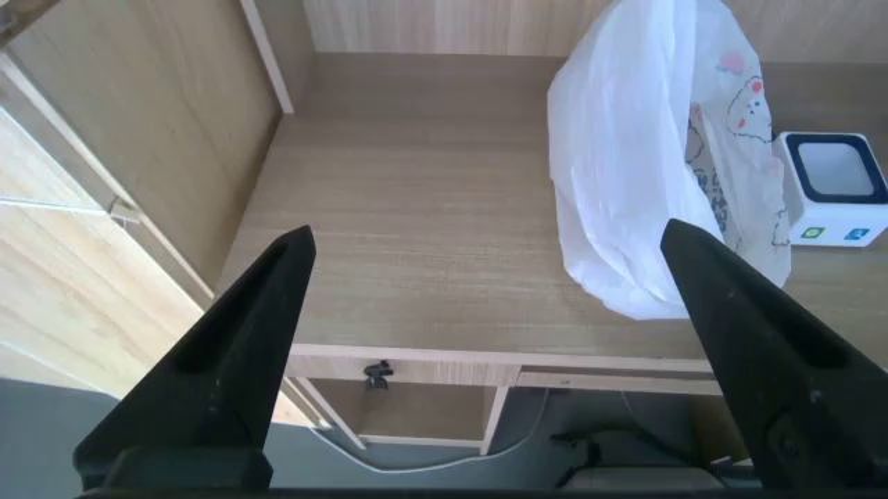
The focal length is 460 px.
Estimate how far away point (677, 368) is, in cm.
41.4
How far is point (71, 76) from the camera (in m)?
0.306
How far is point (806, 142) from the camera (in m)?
0.470
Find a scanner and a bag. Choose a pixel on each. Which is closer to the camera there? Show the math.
Scanner: at (833, 187), depth ≈ 44.6 cm
Bag: at (645, 153), depth ≈ 35.3 cm
Comparison: 35.3 < 44.6
Closer: bag
